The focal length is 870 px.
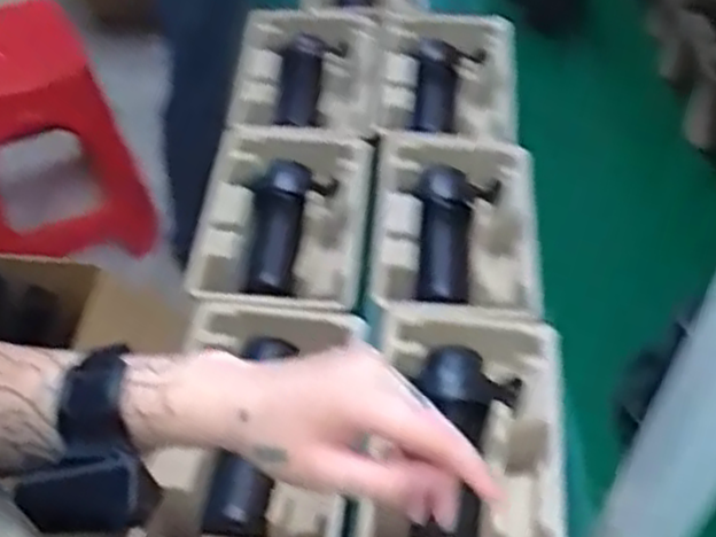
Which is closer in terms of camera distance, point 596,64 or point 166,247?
point 596,64

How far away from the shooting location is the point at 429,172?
896 mm

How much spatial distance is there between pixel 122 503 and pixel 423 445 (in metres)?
0.15

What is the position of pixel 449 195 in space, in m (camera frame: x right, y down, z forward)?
(0.092, -0.073, 0.876)

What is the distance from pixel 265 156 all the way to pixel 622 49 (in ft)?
2.10

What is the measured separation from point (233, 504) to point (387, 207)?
321 millimetres

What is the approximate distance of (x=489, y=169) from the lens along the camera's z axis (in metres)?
0.87

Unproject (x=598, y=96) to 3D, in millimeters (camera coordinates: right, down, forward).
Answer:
(363, -259, 1313)

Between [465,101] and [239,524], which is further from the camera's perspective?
[465,101]

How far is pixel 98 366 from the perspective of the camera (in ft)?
1.48

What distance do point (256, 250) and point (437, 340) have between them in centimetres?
19.9

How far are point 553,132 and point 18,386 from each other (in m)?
1.09

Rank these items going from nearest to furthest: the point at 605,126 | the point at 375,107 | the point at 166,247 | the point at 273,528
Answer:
the point at 273,528 < the point at 375,107 < the point at 605,126 < the point at 166,247

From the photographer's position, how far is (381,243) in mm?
801

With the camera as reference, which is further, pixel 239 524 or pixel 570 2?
pixel 570 2

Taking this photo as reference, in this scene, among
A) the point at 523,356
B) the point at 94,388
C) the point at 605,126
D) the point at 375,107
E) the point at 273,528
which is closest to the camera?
the point at 94,388

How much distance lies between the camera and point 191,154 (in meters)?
1.91

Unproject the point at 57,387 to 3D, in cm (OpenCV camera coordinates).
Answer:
(-15.5, 6.1, 45.0)

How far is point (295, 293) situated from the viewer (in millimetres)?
773

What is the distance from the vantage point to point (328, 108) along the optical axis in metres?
0.97

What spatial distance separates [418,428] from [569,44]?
3.620 ft

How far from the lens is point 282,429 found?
0.42 meters

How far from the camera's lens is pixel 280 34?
41.06 inches
